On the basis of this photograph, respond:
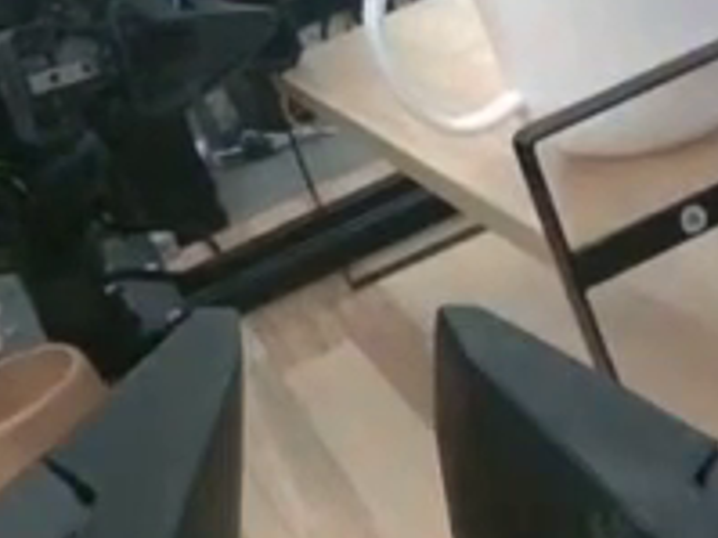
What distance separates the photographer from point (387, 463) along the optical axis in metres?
0.537

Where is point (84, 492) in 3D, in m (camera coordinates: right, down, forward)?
(-0.016, 0.013, 0.069)

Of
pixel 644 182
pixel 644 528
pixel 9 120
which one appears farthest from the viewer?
pixel 9 120

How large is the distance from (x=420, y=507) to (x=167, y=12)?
10.33 inches

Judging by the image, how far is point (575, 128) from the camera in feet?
1.115

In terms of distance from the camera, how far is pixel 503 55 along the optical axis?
34.8cm

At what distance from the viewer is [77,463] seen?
0.237 feet

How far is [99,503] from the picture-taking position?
6.7 centimetres

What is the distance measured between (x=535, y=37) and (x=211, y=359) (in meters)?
0.260

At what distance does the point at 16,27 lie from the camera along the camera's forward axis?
613 mm

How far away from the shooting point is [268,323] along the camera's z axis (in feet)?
2.350

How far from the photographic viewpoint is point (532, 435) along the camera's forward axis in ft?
0.274

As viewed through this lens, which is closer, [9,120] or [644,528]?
[644,528]

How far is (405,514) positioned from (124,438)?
43.1 centimetres

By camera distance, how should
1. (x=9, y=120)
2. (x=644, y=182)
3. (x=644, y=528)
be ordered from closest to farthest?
(x=644, y=528) → (x=644, y=182) → (x=9, y=120)

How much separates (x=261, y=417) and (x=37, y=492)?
21.72 inches

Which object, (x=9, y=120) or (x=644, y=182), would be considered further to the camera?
(x=9, y=120)

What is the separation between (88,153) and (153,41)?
0.486ft

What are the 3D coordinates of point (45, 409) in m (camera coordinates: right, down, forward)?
(-0.152, 0.067, 0.559)

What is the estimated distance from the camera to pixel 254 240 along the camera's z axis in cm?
81.1

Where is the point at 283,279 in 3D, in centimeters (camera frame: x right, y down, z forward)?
(-5.1, 0.6, 75.4)

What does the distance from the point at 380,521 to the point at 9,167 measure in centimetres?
31.6
